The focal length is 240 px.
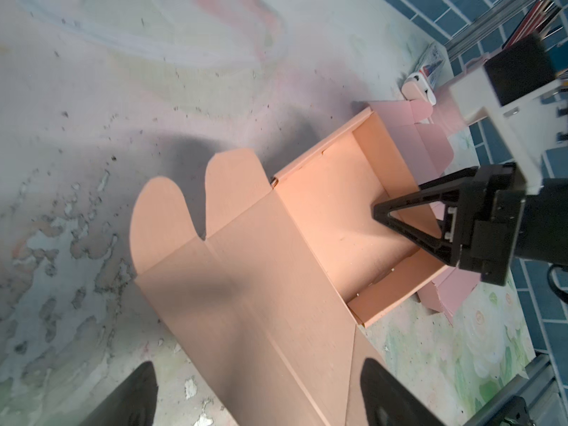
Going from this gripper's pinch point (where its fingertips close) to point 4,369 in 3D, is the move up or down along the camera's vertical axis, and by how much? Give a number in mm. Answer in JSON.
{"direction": "down", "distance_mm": 22}

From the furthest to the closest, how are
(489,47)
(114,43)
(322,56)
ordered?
(489,47), (322,56), (114,43)

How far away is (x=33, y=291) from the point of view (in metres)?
0.125

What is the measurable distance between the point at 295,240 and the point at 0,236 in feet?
0.626

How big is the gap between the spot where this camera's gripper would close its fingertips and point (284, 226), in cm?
11.1

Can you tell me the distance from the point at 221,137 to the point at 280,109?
9.2 cm

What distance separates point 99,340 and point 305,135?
0.274 m

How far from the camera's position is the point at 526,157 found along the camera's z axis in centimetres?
18.7

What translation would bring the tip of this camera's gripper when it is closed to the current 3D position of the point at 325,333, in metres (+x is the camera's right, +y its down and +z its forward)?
(0.040, 0.022, 0.078)

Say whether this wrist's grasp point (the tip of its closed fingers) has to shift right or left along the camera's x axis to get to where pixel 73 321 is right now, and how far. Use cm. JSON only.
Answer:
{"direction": "left", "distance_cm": 12.1}

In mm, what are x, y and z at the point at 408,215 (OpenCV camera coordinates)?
(120, 4, 250)

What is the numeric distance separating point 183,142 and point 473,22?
0.846 meters

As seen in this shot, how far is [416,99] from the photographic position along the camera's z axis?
1.596 ft

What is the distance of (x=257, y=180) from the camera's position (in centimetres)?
17.5

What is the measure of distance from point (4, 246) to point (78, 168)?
6.1cm

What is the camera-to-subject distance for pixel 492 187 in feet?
0.664

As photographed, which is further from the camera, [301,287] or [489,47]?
[489,47]

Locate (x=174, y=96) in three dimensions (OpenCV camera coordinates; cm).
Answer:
(-10.1, -9.9, 21.5)

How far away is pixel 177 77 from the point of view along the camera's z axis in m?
0.223

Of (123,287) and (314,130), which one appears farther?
(314,130)

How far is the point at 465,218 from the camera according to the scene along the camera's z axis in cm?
20.2

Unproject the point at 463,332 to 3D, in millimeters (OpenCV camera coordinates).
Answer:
(281, 179, 401)

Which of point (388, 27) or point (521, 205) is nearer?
point (521, 205)

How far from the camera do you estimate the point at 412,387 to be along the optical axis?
0.298 m

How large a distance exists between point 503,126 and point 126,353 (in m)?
0.296

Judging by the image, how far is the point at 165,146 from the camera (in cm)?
19.8

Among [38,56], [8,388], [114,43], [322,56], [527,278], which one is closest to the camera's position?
[8,388]
